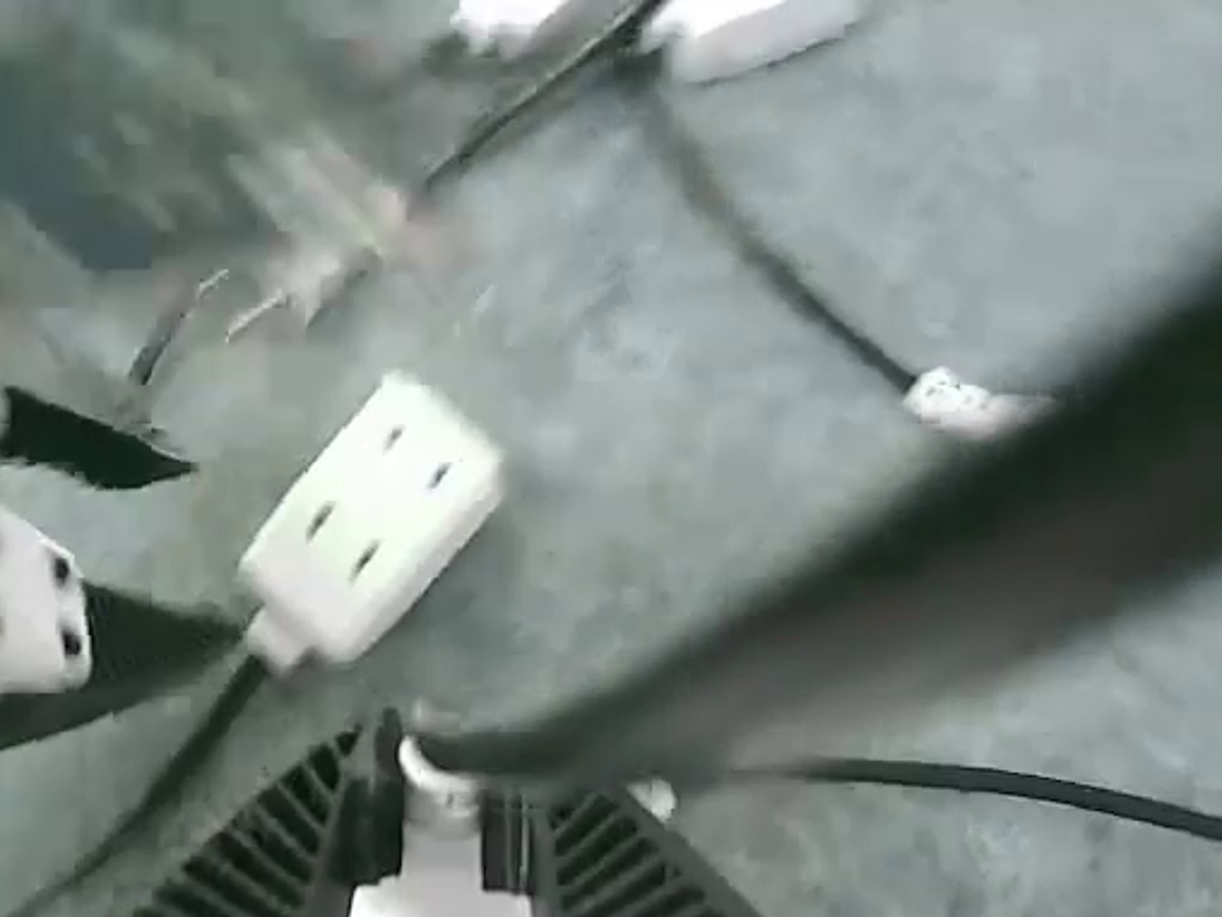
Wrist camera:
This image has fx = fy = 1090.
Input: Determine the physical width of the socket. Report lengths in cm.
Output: 3.4 cm.
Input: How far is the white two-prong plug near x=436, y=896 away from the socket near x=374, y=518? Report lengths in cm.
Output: 10.5 cm.
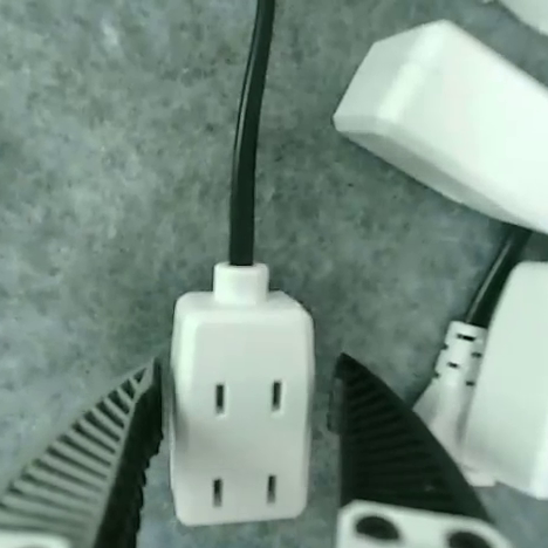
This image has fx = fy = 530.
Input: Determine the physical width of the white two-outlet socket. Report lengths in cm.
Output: 2.9 cm.
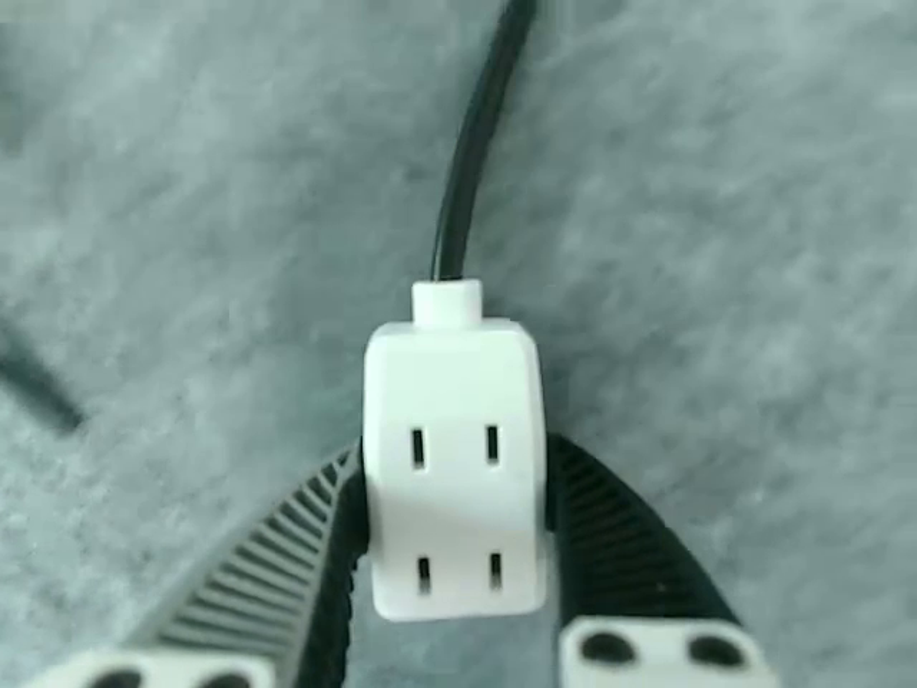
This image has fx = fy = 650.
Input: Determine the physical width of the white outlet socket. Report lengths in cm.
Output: 2.7 cm.
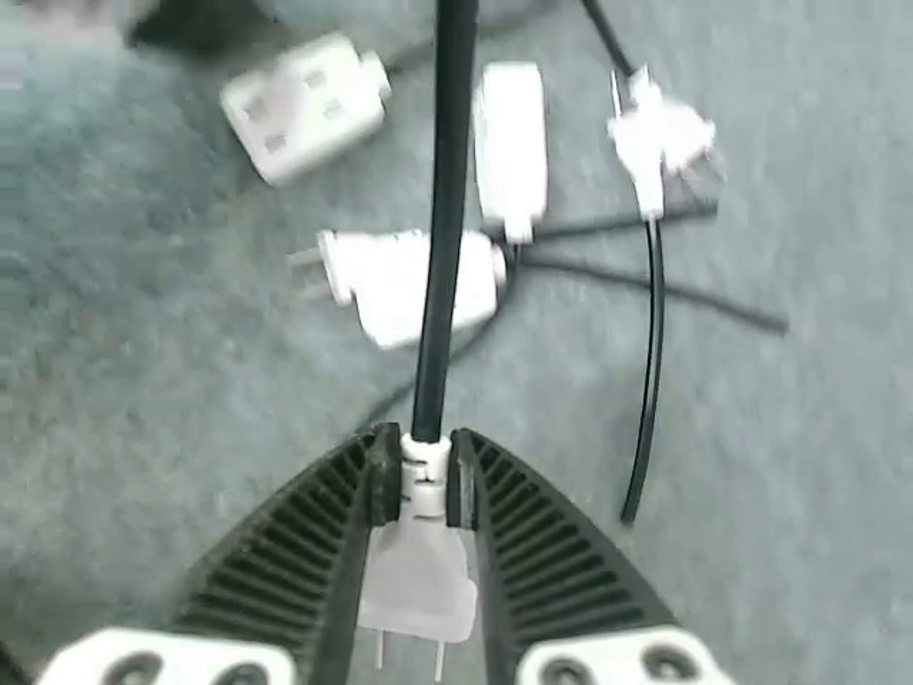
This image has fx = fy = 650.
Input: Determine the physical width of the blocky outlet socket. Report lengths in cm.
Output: 4.2 cm.
